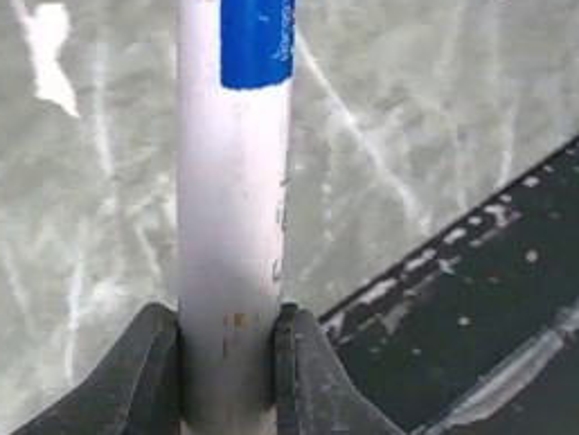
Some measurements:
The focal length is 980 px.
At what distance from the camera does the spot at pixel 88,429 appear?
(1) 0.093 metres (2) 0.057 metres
1
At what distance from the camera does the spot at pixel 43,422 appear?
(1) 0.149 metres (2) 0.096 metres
2
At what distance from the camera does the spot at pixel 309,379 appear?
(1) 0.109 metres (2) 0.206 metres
1
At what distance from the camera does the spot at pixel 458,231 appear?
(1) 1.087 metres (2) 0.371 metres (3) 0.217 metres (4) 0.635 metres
2
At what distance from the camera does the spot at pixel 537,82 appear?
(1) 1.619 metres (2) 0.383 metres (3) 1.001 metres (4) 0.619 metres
2
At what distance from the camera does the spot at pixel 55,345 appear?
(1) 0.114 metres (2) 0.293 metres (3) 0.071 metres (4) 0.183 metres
2
